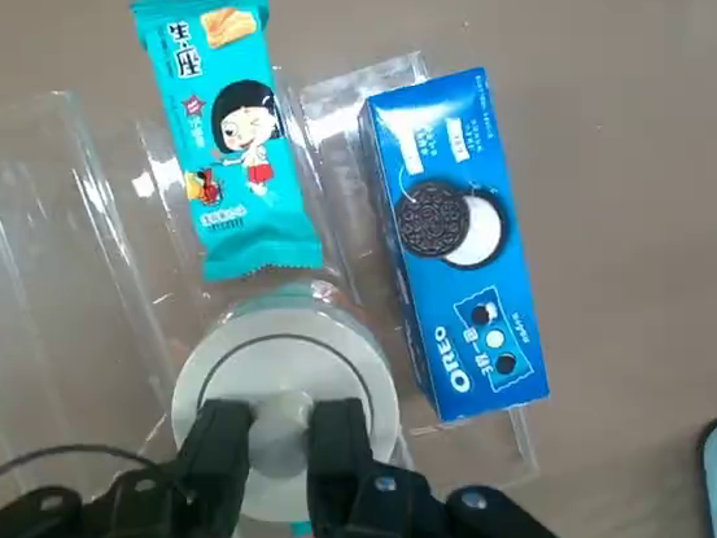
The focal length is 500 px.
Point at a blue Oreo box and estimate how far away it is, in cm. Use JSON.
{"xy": [431, 132], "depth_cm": 24.8}
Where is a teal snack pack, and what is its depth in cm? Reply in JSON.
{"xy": [202, 34], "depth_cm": 20.2}
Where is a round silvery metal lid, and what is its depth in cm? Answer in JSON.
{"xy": [278, 359], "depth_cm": 16.5}
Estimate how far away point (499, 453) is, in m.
0.359
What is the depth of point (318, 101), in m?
0.325
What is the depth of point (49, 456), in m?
0.353
